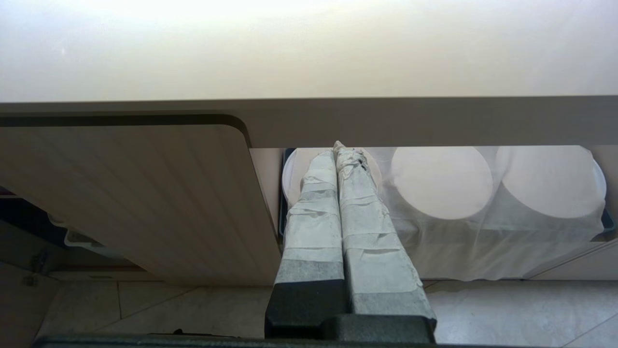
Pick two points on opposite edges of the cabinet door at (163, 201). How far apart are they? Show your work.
Actual size ≈ 39.7 cm
Edge pixels: (29, 201), (264, 201)
Size in the image = 264 - 29 = 235 px
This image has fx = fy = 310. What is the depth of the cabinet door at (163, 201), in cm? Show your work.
Depth = focal length × actual size / size in the image = 310 × 39.7 / 235 = 52.4 cm
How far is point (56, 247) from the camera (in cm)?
104.6
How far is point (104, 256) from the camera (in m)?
1.027
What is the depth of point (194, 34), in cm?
37.6
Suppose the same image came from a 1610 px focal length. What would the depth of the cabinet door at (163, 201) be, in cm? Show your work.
Depth = focal length × actual size / size in the image = 1610 × 39.7 / 235 = 272.0 cm
